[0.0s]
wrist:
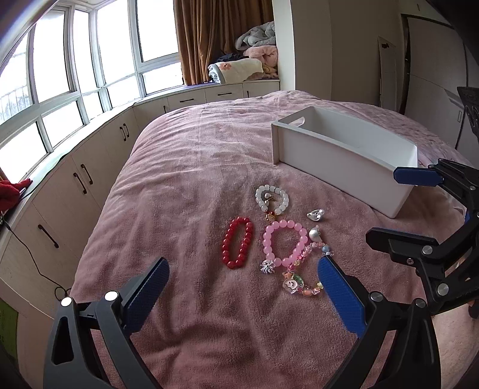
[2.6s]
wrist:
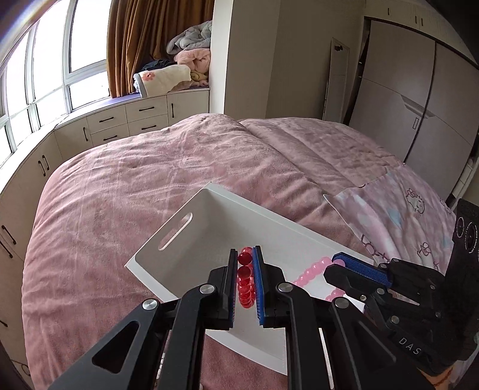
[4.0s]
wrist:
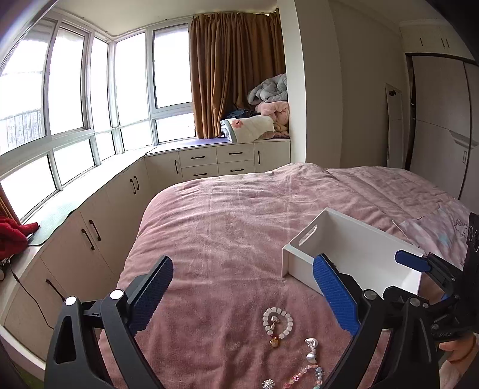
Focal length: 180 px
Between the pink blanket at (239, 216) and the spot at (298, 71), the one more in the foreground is the pink blanket at (239, 216).
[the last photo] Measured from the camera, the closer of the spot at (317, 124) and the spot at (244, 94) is the spot at (317, 124).
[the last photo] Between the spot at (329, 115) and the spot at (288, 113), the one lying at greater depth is the spot at (288, 113).
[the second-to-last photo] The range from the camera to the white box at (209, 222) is 13.3 in.
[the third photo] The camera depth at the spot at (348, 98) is 50.8 in.
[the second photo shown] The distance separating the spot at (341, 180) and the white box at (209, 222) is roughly 16.1 in.
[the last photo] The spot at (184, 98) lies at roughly 73.7 in from the camera.
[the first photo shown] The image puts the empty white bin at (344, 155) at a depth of 10.4 in.
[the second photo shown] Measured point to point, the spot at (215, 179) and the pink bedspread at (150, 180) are 6.8 in apart.
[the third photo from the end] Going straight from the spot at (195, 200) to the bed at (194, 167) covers 4.3 in.
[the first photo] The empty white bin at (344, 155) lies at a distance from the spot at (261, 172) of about 6.6 in.
